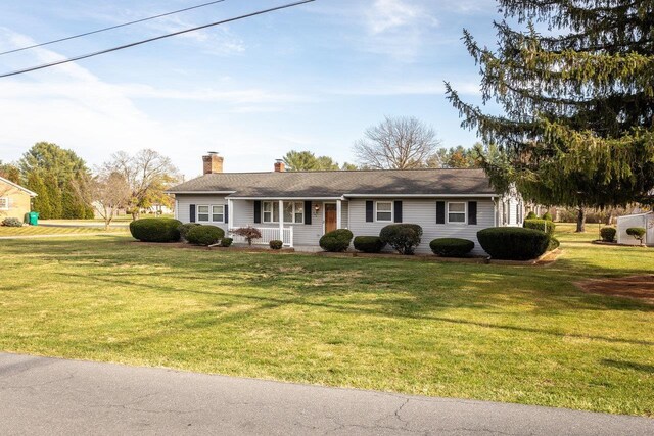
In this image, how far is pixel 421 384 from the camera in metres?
5.32

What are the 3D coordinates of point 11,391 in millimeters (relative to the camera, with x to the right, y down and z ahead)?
(-3153, 1738, 4934)

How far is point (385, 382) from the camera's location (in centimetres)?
539

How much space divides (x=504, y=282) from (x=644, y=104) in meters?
5.53

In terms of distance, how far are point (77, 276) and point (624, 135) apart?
14.4 metres

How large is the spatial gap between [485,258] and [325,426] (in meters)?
16.1

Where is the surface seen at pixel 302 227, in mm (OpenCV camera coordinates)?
(-1238, 474, 25422)

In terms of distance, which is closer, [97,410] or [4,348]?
[97,410]

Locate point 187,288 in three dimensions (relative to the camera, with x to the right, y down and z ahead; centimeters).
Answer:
(-345, 174, 1220)

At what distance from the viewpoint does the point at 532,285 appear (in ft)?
42.9

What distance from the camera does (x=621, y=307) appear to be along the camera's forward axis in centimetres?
1002

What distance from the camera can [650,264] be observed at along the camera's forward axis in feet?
59.3

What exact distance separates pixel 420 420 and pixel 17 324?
7091 millimetres

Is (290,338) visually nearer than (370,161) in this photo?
Yes

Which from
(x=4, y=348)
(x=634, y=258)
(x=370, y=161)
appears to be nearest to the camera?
(x=4, y=348)

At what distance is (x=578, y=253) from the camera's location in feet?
75.1

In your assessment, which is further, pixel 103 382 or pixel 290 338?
pixel 290 338

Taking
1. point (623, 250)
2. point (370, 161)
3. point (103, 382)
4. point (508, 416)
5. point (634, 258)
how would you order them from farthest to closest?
point (370, 161), point (623, 250), point (634, 258), point (103, 382), point (508, 416)

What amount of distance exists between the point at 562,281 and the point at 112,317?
1161cm

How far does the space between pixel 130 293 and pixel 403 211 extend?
14175 mm

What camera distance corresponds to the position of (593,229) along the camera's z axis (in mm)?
45594

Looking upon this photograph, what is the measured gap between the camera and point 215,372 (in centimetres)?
571

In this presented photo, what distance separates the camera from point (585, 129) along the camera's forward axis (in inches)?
420
